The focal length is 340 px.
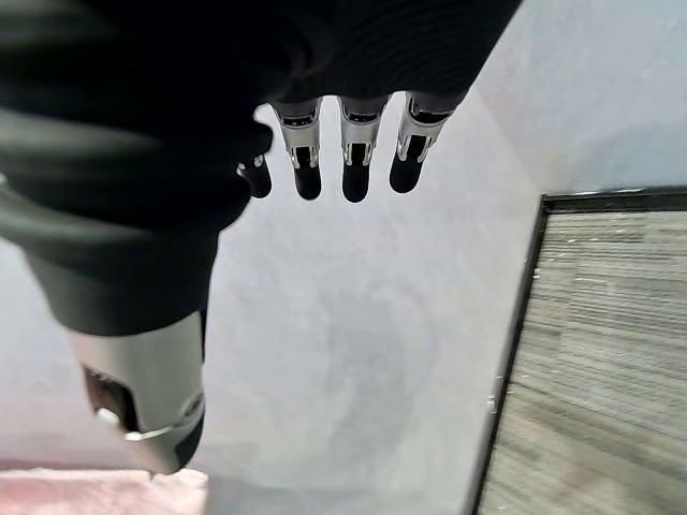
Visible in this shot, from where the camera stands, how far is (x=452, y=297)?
1.827 feet

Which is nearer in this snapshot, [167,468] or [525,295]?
[167,468]

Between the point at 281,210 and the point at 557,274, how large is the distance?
717mm

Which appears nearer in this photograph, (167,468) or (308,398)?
(167,468)

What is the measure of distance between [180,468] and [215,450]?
0.277 meters

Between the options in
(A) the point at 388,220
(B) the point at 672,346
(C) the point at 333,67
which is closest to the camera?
(C) the point at 333,67

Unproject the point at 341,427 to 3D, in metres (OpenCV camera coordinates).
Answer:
(0.019, 0.198, 0.435)

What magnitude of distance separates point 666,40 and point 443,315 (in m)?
0.425

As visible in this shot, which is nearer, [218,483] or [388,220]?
[218,483]

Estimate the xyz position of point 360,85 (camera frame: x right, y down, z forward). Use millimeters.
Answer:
(9, -48, 87)

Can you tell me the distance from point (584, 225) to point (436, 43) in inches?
34.42

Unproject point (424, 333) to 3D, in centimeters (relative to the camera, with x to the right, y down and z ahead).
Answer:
(15.1, 9.2, 52.2)

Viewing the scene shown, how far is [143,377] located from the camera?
0.069 meters

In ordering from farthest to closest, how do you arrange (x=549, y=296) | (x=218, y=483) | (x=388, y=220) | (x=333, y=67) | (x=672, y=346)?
(x=549, y=296) > (x=672, y=346) > (x=388, y=220) > (x=218, y=483) > (x=333, y=67)

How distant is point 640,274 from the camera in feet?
2.199

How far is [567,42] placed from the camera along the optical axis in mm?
419

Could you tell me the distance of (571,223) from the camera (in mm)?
764

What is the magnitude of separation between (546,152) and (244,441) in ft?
2.197

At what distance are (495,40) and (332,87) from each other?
4.2 centimetres

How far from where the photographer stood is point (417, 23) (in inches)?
2.76

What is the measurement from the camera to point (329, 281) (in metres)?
0.395

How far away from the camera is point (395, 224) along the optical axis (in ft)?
1.491

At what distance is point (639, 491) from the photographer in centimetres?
54.9
